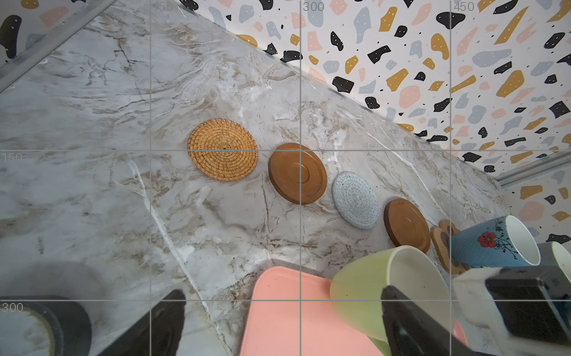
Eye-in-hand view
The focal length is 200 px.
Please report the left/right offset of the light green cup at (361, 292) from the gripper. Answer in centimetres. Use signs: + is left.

-8.2

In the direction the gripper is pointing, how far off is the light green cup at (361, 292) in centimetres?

7.3

